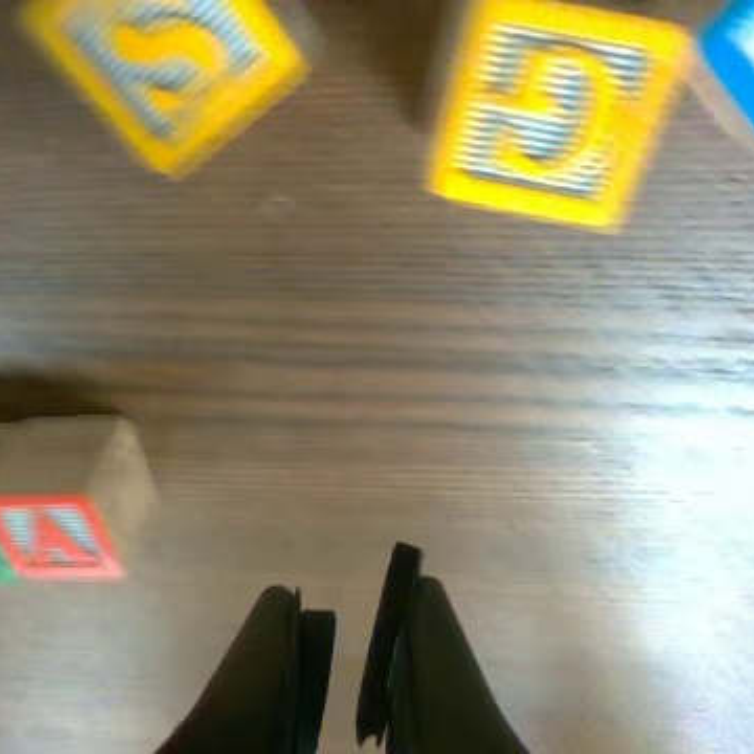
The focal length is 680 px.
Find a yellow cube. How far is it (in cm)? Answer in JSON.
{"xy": [566, 74], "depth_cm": 9.9}
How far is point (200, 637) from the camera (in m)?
0.241
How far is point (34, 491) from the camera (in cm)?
16.5
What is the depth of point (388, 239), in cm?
14.9
